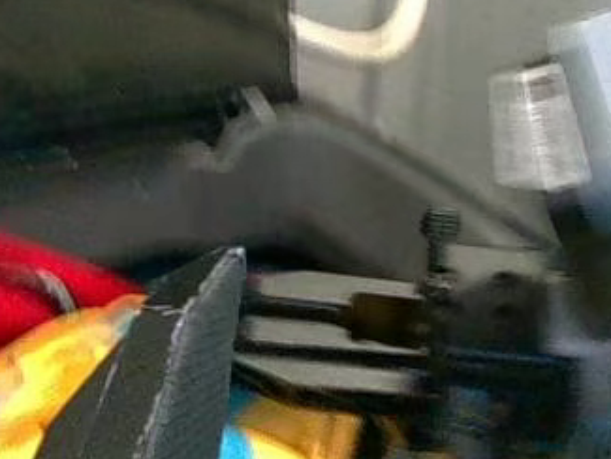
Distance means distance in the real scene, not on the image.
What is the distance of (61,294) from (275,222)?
17.5cm

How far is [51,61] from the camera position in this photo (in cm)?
46.2

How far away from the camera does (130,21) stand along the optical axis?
0.48 metres

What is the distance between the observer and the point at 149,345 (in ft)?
0.29

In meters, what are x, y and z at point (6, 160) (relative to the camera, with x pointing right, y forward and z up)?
(-0.175, 0.453, 0.041)

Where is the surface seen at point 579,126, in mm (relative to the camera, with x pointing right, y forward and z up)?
(56, 152, 21)

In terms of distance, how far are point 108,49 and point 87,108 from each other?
0.129 ft

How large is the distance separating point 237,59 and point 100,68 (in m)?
0.10

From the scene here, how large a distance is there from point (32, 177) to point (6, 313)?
0.10m

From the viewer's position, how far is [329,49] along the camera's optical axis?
60.1cm

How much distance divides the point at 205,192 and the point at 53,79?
12.1 centimetres

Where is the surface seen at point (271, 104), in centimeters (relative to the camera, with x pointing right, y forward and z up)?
(-2.4, 54.3, 9.1)

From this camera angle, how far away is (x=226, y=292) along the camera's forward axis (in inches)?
4.10

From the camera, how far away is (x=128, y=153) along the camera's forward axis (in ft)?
1.62

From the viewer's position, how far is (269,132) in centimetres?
52.4

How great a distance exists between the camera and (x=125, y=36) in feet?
1.59

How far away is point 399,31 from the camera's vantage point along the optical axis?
654 mm
